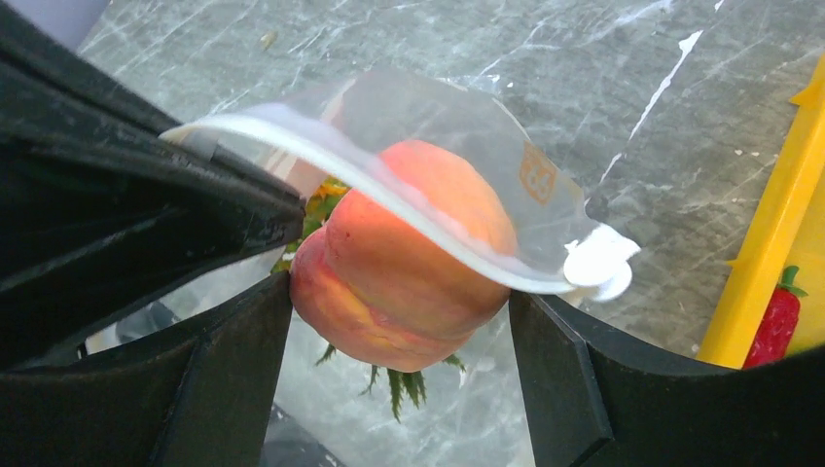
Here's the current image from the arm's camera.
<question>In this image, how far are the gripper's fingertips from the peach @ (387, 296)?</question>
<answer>24 mm</answer>
